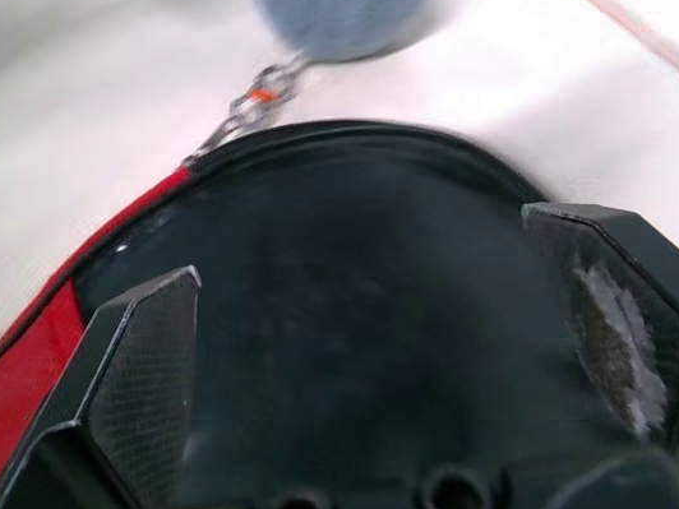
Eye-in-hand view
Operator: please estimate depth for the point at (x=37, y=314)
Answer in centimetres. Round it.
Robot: It's 15 centimetres away.
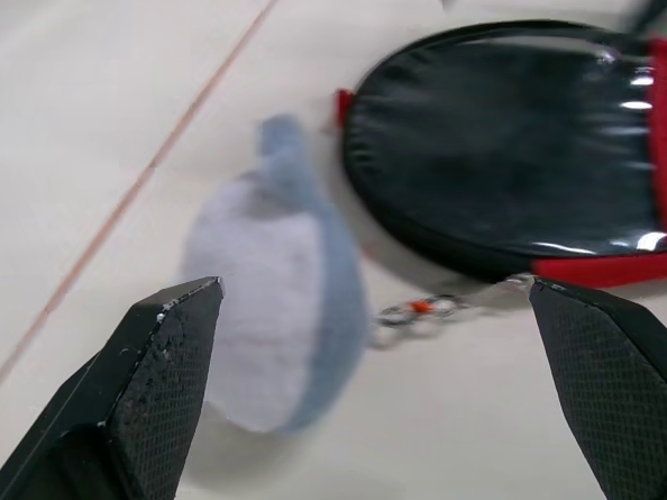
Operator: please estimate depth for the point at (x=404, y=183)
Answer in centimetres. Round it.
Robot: It's 21 centimetres away.
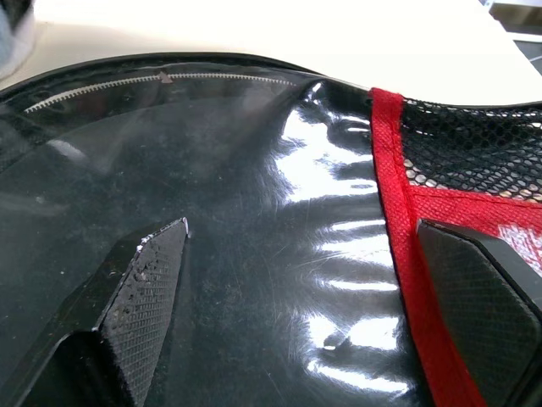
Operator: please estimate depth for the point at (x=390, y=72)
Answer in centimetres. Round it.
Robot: It's 18 centimetres away.
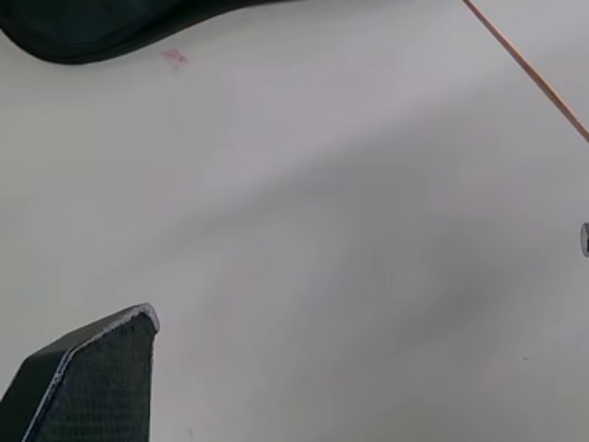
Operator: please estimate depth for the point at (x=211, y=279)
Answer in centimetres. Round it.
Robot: It's 22 centimetres away.
